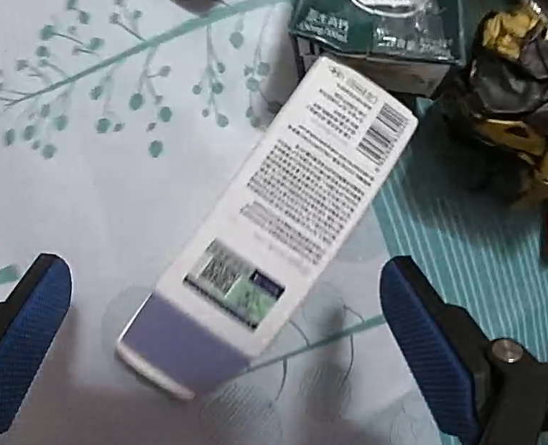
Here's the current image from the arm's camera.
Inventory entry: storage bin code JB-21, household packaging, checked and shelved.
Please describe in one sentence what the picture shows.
The picture shows a printed white box with a purple end lying on a leaf-patterned surface between two dark gripper fingers, with other packaging at the top.
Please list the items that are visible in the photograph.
The items in view are a white and purple box, a dark green package, a crinkled black and yellow item, a patterned surface covering and two dark gripper fingers.
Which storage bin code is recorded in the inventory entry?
The recorded storage bin code is JB-21.
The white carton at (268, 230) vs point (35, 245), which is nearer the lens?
white carton at (268, 230)
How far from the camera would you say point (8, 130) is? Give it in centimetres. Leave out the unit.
13.7
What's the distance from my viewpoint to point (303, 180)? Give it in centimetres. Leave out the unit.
11.7
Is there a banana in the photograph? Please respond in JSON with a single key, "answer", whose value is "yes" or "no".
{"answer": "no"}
